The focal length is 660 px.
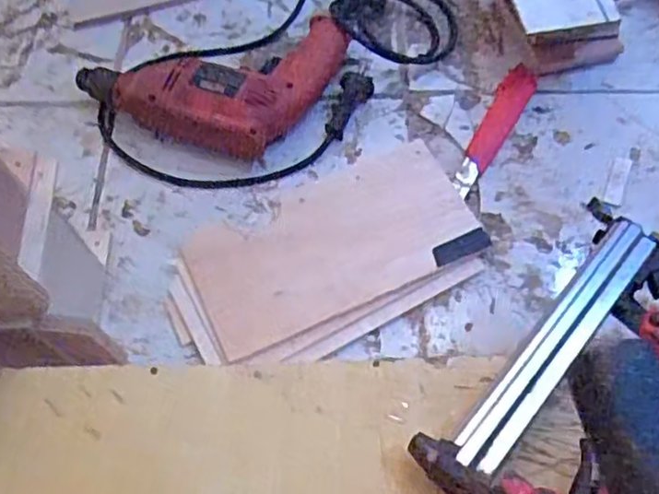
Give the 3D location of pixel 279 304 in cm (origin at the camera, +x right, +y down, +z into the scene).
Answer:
(-4.2, 4.9, 55.9)

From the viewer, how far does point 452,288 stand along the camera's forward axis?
22.46 inches

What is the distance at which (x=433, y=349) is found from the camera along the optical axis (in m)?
0.552

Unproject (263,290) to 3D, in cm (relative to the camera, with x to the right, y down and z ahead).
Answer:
(-5.7, 3.7, 56.6)

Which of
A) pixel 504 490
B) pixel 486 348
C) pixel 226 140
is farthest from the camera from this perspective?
pixel 226 140

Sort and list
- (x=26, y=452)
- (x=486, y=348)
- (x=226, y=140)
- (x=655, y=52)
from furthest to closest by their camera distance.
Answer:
(x=655, y=52)
(x=226, y=140)
(x=486, y=348)
(x=26, y=452)

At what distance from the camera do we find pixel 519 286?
0.577 meters

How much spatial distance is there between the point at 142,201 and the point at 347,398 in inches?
12.68

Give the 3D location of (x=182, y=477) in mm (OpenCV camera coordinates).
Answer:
(-86, 135, 387)

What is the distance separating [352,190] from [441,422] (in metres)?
0.273

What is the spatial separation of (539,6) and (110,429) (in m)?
0.514

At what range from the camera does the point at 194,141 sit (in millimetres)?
628

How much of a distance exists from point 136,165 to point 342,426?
36.7cm

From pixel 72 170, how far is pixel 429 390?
42.4 centimetres

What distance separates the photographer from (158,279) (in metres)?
0.585

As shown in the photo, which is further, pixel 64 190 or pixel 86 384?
pixel 64 190

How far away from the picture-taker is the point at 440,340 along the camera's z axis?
0.556m

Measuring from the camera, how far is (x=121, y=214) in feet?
2.042

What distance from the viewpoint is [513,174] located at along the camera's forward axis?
62.6 centimetres

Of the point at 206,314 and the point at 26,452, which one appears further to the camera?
the point at 206,314

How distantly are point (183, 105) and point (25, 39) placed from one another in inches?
9.72

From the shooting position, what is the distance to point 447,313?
1.854ft

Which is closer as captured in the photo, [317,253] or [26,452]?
[26,452]
